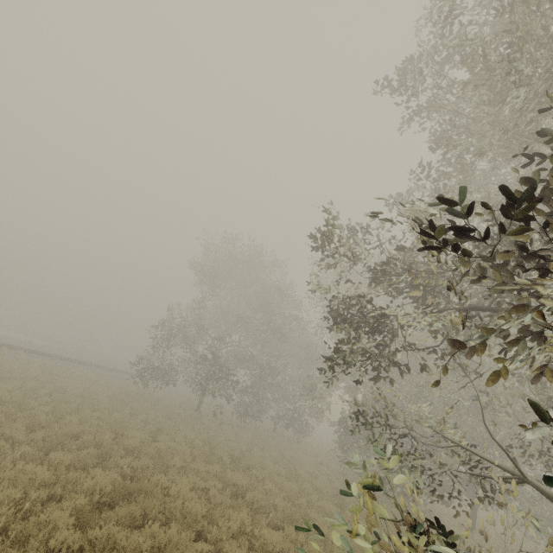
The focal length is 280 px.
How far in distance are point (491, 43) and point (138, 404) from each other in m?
23.4

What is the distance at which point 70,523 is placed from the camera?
5051 millimetres

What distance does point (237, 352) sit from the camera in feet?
93.0

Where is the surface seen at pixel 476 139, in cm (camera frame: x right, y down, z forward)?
(452, -310, 625)

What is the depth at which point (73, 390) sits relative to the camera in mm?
16516

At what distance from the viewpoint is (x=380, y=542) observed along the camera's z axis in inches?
96.9

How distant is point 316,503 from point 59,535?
31.6 ft

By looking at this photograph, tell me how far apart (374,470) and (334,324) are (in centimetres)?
1405

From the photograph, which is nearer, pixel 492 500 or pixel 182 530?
pixel 492 500

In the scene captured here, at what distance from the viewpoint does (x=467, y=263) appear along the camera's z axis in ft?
8.71

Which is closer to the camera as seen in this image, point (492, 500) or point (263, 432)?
point (492, 500)

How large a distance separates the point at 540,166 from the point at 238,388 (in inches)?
892

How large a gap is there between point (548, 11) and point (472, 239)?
24.0ft

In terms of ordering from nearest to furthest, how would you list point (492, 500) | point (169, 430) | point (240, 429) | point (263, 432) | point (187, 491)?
point (492, 500), point (187, 491), point (169, 430), point (240, 429), point (263, 432)

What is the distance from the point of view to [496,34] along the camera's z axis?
17.0ft

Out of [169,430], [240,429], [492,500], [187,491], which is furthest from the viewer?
[240,429]

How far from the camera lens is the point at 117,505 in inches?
254

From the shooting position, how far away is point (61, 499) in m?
6.44

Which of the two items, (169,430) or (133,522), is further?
(169,430)

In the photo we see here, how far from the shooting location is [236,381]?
2053cm

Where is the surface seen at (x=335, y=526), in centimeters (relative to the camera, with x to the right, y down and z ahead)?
(49, 209, 230)

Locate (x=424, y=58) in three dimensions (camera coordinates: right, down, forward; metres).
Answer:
(3.43, -5.05, 6.39)
